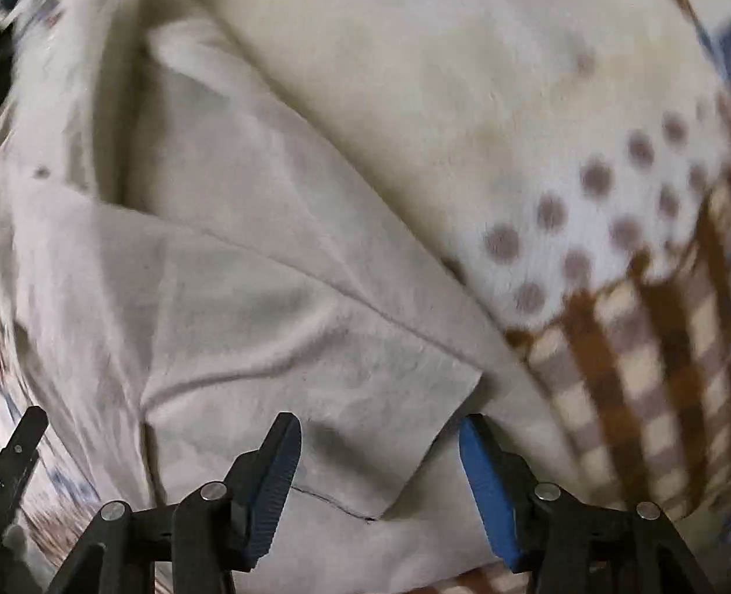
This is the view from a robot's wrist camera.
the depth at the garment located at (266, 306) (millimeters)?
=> 125 millimeters
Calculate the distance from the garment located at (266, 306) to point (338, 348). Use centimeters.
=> 3.1 centimeters
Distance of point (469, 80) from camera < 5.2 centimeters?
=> no
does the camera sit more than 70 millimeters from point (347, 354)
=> yes
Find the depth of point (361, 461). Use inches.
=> 4.7 inches
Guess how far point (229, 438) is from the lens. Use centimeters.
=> 13.6 centimeters
